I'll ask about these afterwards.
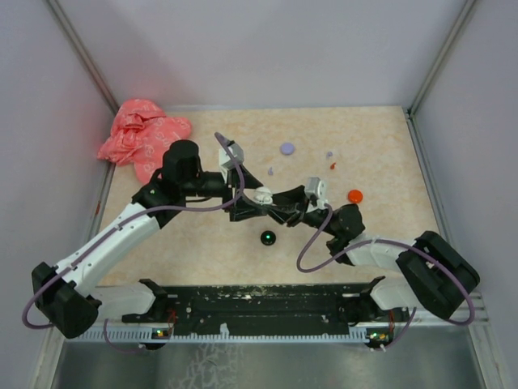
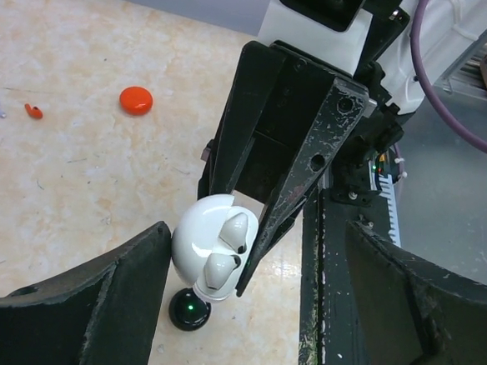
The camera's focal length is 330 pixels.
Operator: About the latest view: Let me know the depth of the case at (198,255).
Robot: 13.9 centimeters
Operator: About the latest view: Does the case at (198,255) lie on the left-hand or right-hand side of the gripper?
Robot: left
